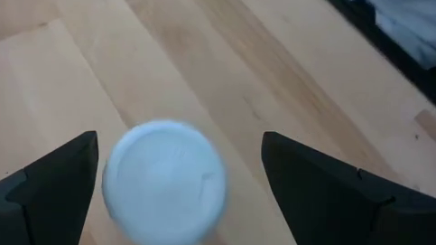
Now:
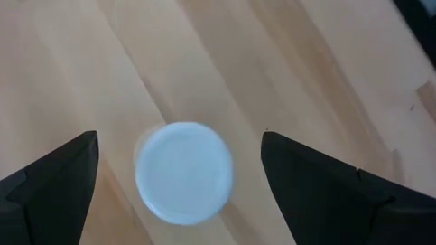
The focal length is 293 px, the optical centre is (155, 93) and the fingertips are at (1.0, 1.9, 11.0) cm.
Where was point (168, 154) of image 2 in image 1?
[147, 156]
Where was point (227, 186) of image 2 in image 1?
[218, 194]
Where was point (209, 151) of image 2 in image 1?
[196, 151]
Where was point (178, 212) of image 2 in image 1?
[161, 228]
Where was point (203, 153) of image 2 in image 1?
[189, 154]
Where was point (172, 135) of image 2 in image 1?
[153, 134]
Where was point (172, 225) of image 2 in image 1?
out of view
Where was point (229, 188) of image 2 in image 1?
[221, 198]
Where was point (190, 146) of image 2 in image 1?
[173, 147]
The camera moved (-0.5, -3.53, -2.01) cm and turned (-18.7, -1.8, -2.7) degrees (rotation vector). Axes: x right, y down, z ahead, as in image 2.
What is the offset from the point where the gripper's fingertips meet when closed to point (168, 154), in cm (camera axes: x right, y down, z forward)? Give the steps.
Match in image 1: (147, 156)
Lens distortion: small
With the camera's turn undone = (147, 156) rotated by (18.7, 1.8, 2.7) degrees = (156, 59)
Disparity in y = 59 - 154 = -95 px
Pixels from centre = 59 - 93 = -34 px
Depth = (focal length * move down - pixels from centre * move ahead) / disparity = (293 * (-3.53) - (-34) * (-2.01)) / (-95) = (-1034.29 - 68.34) / (-95) = -1102.63 / (-95) = 11.6 cm
Right of the camera = (x - centre x) * depth / focal length = (168 - 155) * 11.6 / 293 = 0.5 cm
Down from the camera = (y - centre y) * depth / focal length = (154 - 93) * 11.6 / 293 = 2.4 cm
Offset = (right, down, depth) - fingertips = (0.5, 2.4, 11.6) - (1.0, 1.9, 11.0) = (-0.5, 0.5, 0.6) cm
Between the fingers? yes
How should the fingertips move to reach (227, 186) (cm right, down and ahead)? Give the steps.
Match in image 1: (218, 194)
Lens distortion: small
With the camera's turn undone = (218, 194) rotated by (18.7, 1.8, 2.7) degrees = (222, 98)
Disparity in y = 98 - 186 = -88 px
Pixels from centre = 98 - 93 = 5 px
Depth = (focal length * move down - pixels from centre * move ahead) / disparity = (293 * (-3.53) - 5 * (-2.01)) / (-88) = (-1034.29 - (-10.05)) / (-88) = -1024.24 / (-88) = 11.6 cm
Right of the camera = (x - centre x) * depth / focal length = (227 - 155) * 11.6 / 293 = 2.9 cm
Down from the camera = (y - centre y) * depth / focal length = (186 - 93) * 11.6 / 293 = 3.7 cm
Offset = (right, down, depth) - fingertips = (2.9, 3.7, 11.6) - (1.0, 1.9, 11.0) = (1.9, 1.8, 0.6) cm
Between the fingers? no
